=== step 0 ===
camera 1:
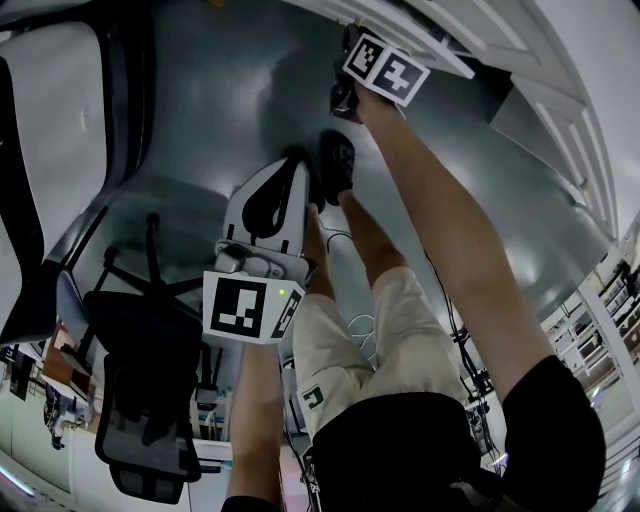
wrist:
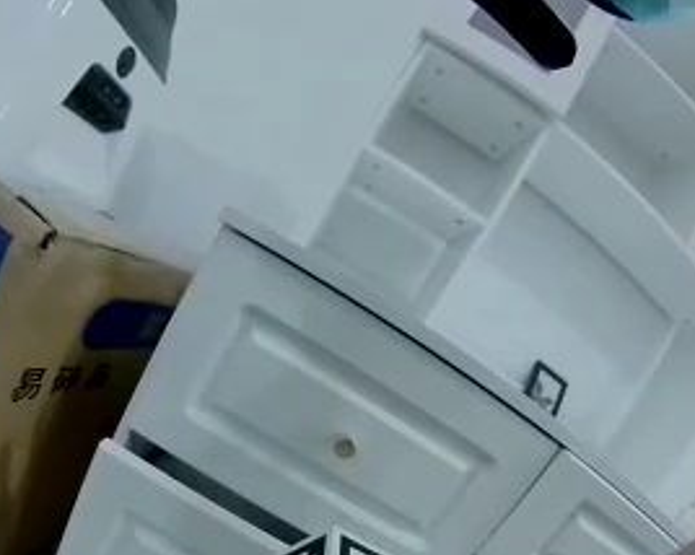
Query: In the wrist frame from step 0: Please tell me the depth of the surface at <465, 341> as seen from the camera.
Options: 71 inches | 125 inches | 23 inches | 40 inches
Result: 40 inches
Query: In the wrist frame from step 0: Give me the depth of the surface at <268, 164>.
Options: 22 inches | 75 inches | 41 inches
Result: 41 inches
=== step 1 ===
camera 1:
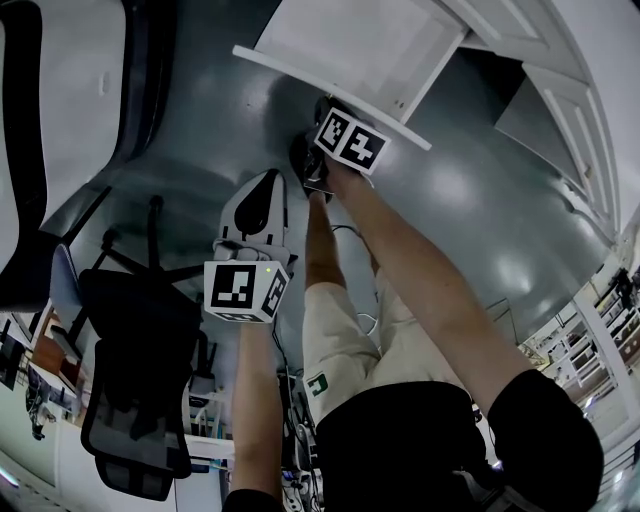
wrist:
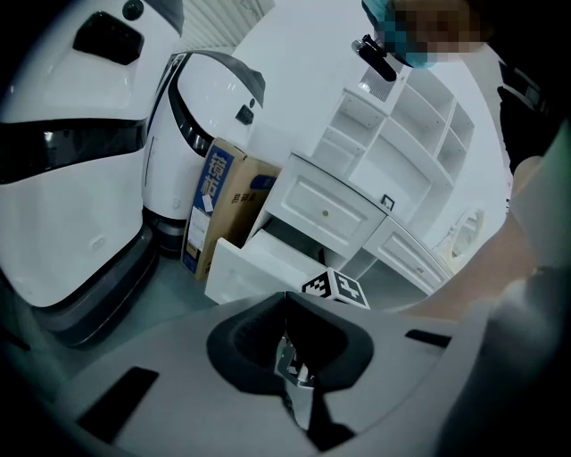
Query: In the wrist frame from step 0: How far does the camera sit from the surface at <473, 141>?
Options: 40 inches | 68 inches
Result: 40 inches
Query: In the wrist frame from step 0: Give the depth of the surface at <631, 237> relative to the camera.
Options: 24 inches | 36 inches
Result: 36 inches
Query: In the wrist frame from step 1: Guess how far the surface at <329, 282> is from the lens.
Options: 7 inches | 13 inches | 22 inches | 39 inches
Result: 7 inches
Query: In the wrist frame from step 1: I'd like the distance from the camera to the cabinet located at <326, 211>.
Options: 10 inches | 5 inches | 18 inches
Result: 18 inches
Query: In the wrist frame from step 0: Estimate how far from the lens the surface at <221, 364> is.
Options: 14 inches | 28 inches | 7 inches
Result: 14 inches
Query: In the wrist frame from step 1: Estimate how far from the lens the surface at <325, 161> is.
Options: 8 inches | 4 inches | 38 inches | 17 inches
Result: 38 inches
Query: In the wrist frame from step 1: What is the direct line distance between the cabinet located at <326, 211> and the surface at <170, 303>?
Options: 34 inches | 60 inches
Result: 34 inches
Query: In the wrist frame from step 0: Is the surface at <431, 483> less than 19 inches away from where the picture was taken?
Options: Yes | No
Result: Yes
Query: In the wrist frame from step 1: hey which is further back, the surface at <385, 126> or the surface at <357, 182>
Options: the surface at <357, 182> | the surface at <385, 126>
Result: the surface at <357, 182>
